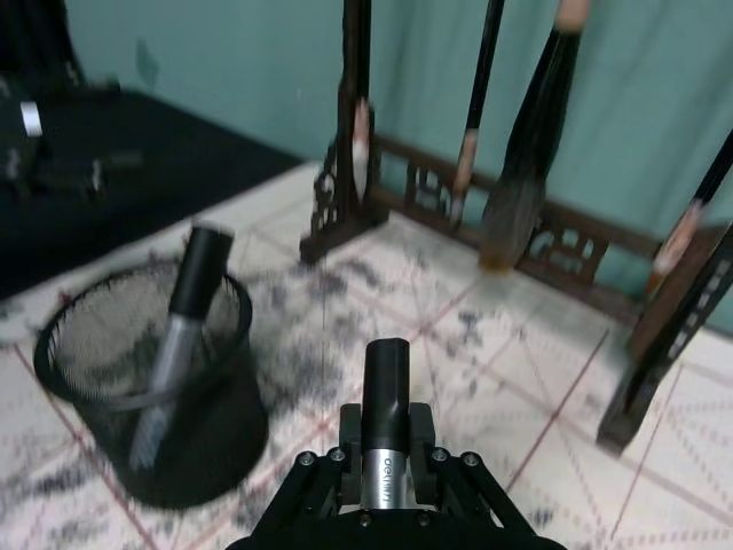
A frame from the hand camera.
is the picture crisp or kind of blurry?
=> it's fairly blurry overall, especially toward the background.
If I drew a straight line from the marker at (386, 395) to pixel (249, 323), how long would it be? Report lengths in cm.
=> about 7.4 centimetres
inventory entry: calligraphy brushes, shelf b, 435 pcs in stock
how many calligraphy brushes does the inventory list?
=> 435 pcs
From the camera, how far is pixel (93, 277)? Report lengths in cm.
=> about 36.9 centimetres
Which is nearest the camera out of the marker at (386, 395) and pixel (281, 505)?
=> pixel (281, 505)
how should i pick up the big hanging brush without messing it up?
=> hold it by the handle, not the bristles
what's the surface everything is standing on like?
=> it's a whitish surface with reddish grid lines and dark ink-like smudges.
